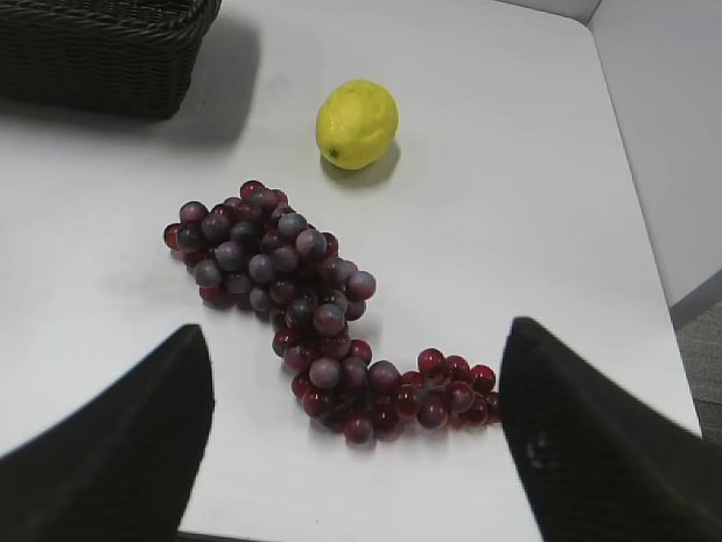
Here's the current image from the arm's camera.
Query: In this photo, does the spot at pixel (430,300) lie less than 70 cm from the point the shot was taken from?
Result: Yes.
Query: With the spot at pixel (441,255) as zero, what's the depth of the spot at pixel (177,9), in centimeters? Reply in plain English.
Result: Depth-wise, the spot at pixel (177,9) exceeds the spot at pixel (441,255) by 11.7 cm.
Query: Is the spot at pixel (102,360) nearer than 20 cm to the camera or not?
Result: No.
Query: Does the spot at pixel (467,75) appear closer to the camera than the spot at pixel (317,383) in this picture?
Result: No.
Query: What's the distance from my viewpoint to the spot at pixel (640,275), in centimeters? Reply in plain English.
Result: The depth of the spot at pixel (640,275) is 45.8 cm.
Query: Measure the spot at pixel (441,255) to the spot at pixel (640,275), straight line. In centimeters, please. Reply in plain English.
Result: The spot at pixel (441,255) and the spot at pixel (640,275) are 16.2 cm apart.
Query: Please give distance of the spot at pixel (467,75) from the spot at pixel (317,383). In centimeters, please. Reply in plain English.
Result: distance from the spot at pixel (467,75) to the spot at pixel (317,383) is roughly 39.9 cm
